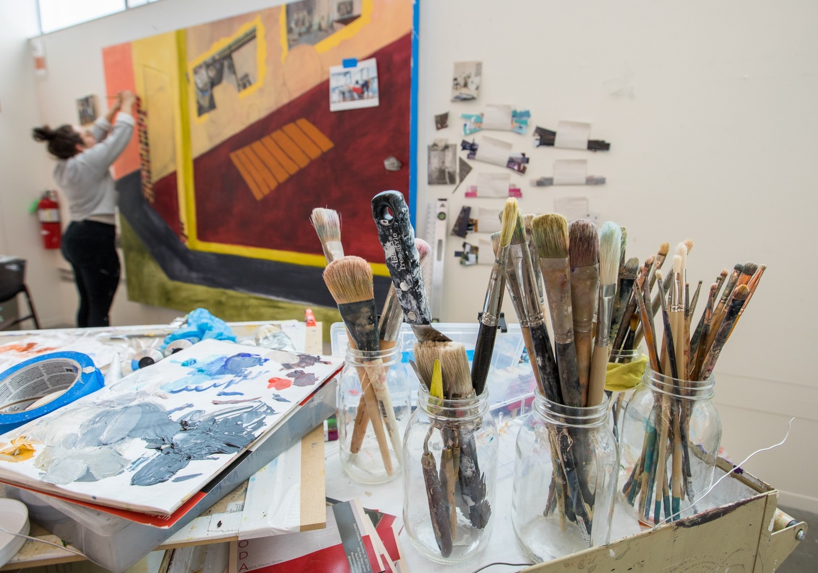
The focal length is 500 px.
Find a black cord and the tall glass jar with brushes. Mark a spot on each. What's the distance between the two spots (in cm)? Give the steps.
Black cord: pixel (502, 563), depth ≈ 52.1 cm
Tall glass jar with brushes: pixel (449, 476), depth ≈ 49.1 cm
Gap in the image plane ≈ 11.7 cm
Depth gap = 52.1 - 49.1 = 3.0 cm
Distance = √(gap in the image plane² + depth gap²) = √(11.7² + 3.0²) = 12.1 cm
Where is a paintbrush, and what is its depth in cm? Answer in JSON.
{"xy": [364, 338], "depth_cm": 58.7}
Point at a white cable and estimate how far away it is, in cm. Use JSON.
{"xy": [730, 472], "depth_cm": 56.0}
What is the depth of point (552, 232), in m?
0.46
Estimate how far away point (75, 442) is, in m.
0.51
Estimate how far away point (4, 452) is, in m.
0.49
